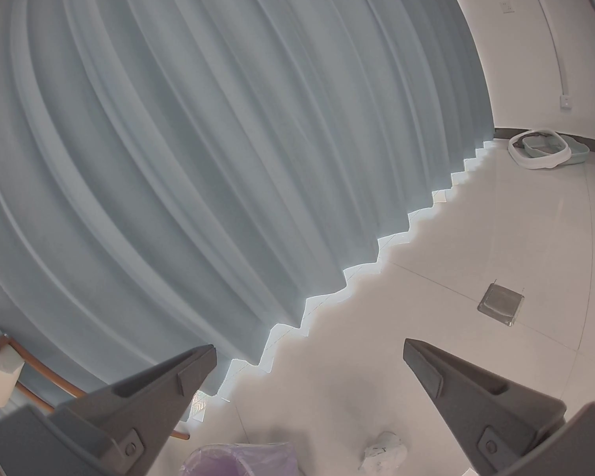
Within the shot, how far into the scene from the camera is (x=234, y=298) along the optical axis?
0.61 m

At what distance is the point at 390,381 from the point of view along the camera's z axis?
421mm

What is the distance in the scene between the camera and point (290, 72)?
420mm

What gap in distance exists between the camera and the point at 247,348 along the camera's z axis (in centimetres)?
61.3

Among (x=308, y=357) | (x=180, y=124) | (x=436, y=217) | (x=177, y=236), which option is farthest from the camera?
(x=436, y=217)

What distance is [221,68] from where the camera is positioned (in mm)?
367

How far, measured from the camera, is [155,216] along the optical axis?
448mm

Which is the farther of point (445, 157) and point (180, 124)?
point (445, 157)

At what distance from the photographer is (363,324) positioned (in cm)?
60.0

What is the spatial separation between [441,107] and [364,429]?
1.11 m

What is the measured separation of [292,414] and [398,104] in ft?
3.32

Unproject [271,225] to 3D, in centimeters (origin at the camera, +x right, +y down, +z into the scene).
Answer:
(-7.2, -3.6, 56.2)

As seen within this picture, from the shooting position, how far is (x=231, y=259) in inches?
21.62

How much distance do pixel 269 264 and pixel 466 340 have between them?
1.911 ft

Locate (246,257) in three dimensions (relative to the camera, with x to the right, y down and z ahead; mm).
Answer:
(-136, 52, 534)

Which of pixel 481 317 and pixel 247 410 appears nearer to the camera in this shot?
pixel 481 317

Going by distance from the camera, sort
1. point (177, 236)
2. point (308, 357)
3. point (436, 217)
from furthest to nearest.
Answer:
point (436, 217) → point (308, 357) → point (177, 236)

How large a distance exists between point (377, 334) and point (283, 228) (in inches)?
16.63

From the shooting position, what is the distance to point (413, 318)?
0.52 m

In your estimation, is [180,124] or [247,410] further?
[247,410]

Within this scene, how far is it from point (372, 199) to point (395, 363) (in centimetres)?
51.9

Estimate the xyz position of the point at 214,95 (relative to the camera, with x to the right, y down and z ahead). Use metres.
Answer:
(-0.189, -0.319, 0.390)

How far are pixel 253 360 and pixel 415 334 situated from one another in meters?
0.53
